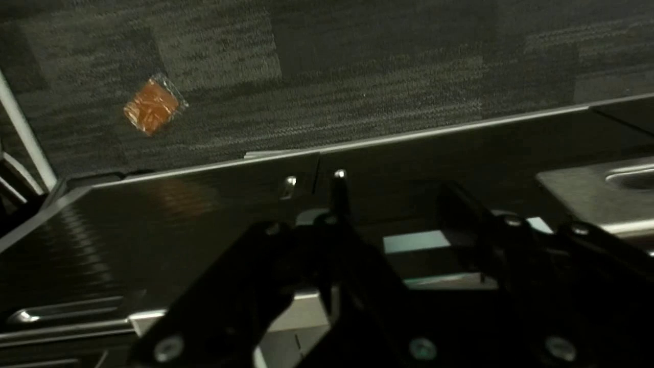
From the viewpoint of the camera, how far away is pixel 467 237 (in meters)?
0.14

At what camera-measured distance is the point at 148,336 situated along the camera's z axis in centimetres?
7.7

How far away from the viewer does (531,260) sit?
97 millimetres

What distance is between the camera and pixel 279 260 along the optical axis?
110 millimetres

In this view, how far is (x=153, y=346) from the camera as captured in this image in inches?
2.91

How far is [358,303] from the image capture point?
0.09m
